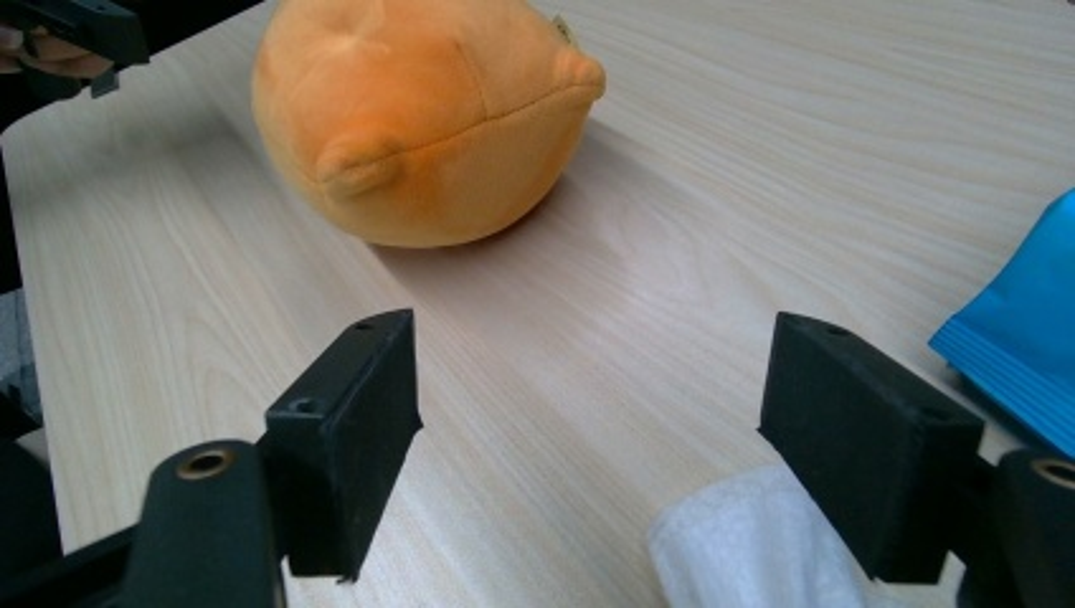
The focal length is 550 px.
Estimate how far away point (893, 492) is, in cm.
6.9
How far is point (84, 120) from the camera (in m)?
0.42
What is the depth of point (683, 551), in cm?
14.6
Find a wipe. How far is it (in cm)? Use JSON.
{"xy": [1005, 340], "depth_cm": 14.4}
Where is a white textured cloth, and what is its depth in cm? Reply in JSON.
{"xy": [749, 551], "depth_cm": 13.9}
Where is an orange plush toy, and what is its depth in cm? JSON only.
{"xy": [427, 95], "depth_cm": 18.0}
